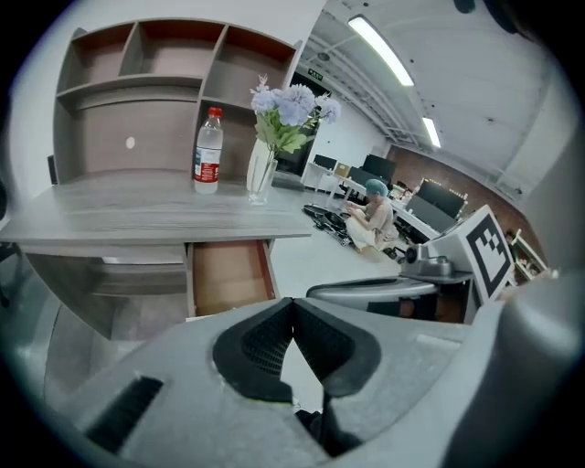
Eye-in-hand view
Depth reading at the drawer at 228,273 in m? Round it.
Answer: About 0.33 meters.
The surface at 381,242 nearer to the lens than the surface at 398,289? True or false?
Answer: False.
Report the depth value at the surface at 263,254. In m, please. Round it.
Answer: About 0.36 meters.
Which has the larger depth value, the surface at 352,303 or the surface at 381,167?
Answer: The surface at 381,167.
